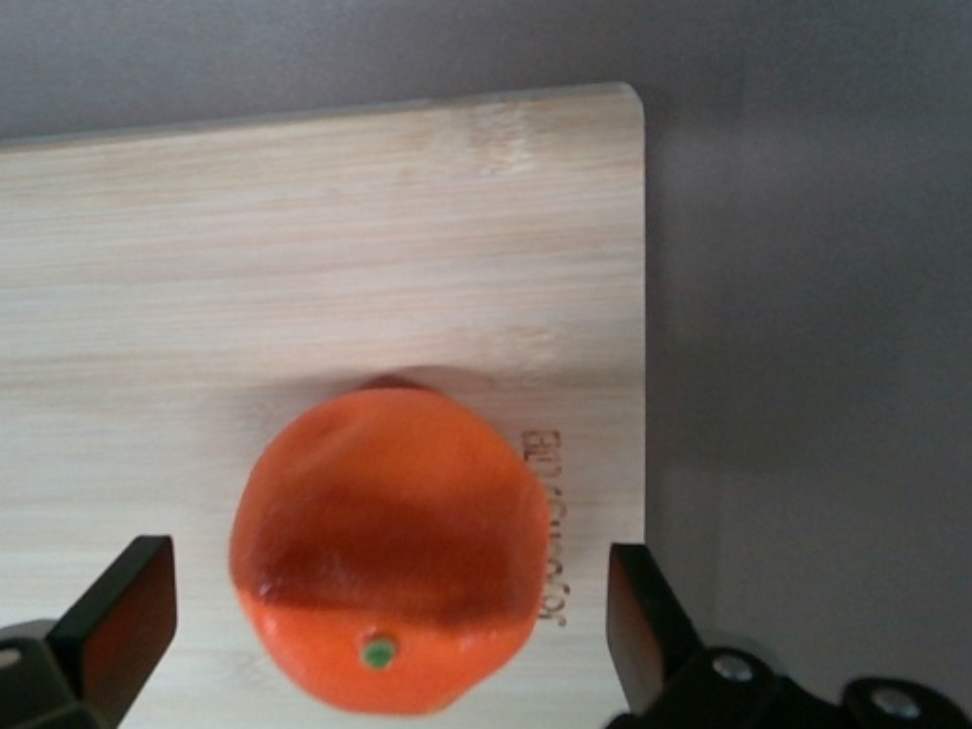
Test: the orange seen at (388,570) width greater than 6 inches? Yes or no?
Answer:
no
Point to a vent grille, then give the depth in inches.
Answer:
I don't see any vent grille in this image.
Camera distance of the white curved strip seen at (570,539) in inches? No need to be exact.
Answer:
I don't see the white curved strip anywhere in the frame.
